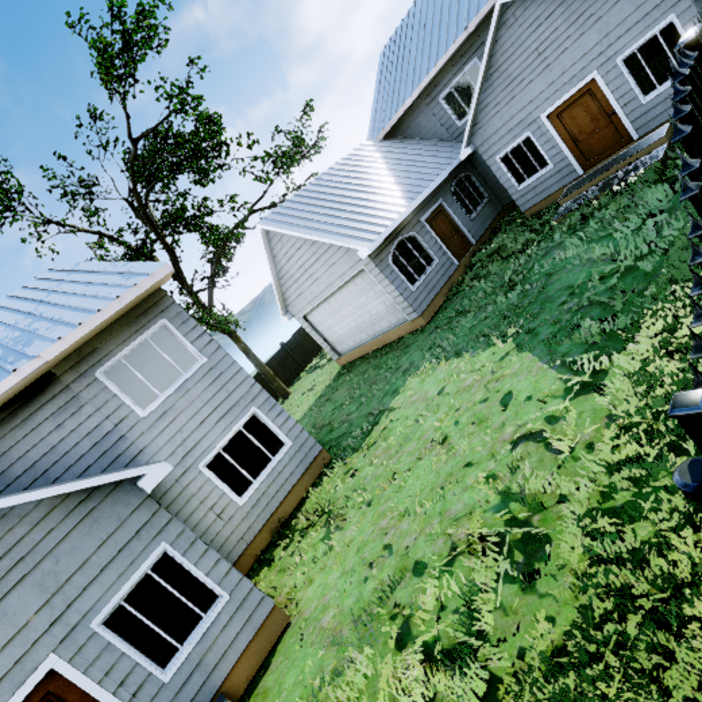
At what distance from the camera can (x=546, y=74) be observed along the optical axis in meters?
13.2

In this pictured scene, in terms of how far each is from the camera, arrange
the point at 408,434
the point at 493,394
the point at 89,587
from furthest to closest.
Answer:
1. the point at 408,434
2. the point at 493,394
3. the point at 89,587

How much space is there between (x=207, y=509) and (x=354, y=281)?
9.45 m

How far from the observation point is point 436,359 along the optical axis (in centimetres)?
1184

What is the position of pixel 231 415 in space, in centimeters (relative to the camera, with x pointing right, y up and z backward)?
(-294, -159, -1040)

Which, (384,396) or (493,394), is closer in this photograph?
(493,394)

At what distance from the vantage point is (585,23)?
12.0m

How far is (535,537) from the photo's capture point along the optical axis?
5227mm

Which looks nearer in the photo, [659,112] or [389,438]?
[389,438]

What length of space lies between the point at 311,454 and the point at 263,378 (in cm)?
1517

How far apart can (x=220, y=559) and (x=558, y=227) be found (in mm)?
12162

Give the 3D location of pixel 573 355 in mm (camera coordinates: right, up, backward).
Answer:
(3778, -106, -7492)

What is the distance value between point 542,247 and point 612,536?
1003 cm

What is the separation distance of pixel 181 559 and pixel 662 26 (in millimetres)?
15840

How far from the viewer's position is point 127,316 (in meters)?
9.80

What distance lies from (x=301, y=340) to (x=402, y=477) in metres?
20.3

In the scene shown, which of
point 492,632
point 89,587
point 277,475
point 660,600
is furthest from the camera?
point 277,475

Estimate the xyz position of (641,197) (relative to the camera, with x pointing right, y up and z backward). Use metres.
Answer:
(6.83, 3.56, -10.61)

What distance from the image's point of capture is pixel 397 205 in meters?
15.6

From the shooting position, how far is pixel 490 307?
11.8m

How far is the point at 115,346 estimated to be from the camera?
9482mm

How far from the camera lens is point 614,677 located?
137 inches

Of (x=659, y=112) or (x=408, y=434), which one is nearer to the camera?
(x=408, y=434)
